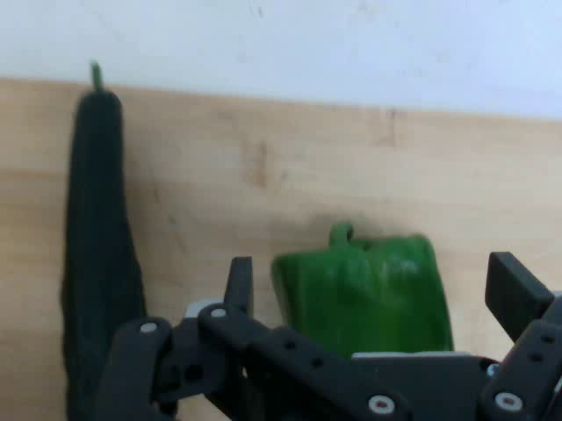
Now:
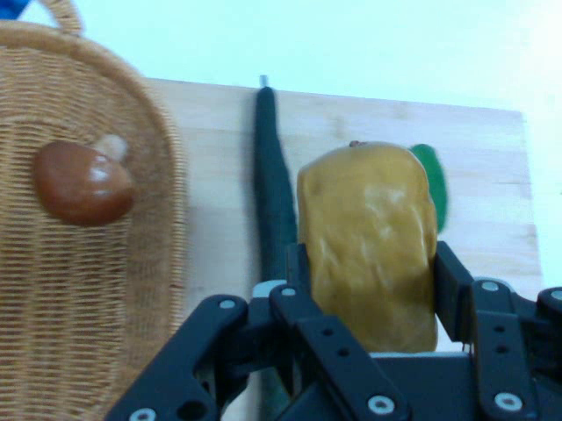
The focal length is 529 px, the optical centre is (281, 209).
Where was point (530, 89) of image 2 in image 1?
out of view
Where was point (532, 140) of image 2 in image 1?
out of view
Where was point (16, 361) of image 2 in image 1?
out of view
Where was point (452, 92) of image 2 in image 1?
[497, 90]
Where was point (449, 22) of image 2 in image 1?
out of view
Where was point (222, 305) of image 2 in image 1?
on the gripper
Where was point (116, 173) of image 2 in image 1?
out of view
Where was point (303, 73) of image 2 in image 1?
[204, 55]
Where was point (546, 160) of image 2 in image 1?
out of view
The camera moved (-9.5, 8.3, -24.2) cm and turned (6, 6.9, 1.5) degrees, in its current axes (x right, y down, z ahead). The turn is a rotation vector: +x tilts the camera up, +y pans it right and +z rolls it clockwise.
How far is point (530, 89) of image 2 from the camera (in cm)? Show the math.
Match in image 1: out of view, so can't triangulate
Depth ~ 55.3 cm
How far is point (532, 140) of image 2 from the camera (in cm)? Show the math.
Match in image 1: out of view, so can't triangulate
Depth ~ 53.4 cm
